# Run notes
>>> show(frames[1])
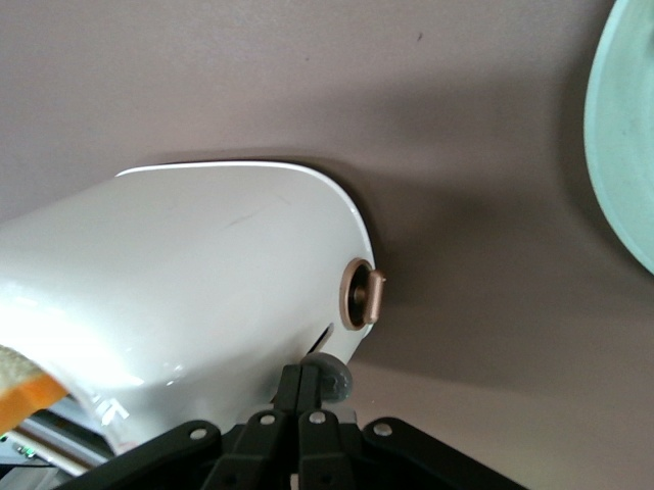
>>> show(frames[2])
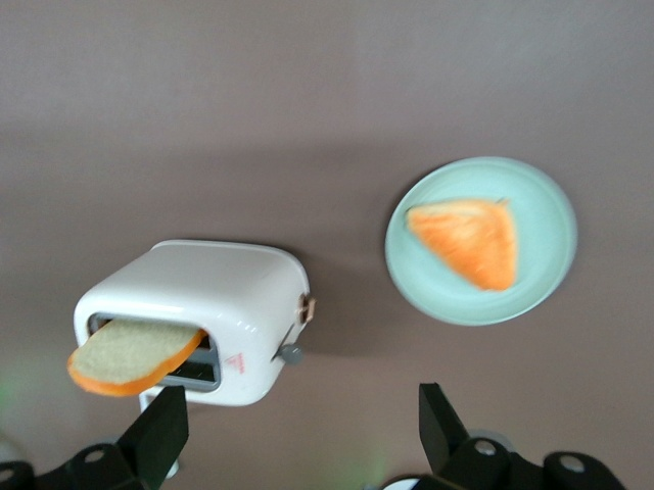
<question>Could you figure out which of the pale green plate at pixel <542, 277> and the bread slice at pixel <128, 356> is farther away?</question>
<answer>the pale green plate</answer>
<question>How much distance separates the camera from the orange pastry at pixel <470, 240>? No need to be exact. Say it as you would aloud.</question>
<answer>forty-two centimetres</answer>
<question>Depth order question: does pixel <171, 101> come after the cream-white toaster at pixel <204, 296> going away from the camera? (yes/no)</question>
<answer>yes</answer>
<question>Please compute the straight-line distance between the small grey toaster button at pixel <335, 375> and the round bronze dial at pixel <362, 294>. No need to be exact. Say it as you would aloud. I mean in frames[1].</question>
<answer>seven centimetres</answer>
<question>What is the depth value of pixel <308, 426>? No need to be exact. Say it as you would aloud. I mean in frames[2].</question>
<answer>sixty-two centimetres</answer>
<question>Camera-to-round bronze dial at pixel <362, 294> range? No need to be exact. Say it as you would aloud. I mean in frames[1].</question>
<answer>twenty-two centimetres</answer>
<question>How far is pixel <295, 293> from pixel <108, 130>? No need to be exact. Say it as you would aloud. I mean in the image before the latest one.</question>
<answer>twenty-four centimetres</answer>
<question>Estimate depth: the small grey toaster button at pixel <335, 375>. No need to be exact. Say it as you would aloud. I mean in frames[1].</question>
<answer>fifteen centimetres</answer>
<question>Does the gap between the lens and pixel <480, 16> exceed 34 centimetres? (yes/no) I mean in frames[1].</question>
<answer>no</answer>
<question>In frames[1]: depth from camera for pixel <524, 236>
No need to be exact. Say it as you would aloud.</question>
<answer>twenty centimetres</answer>
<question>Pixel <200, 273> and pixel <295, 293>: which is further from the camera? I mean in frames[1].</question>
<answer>pixel <295, 293></answer>
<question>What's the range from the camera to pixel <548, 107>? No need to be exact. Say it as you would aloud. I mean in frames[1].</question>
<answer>seventeen centimetres</answer>
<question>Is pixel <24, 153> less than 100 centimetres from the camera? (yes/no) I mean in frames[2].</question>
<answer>yes</answer>
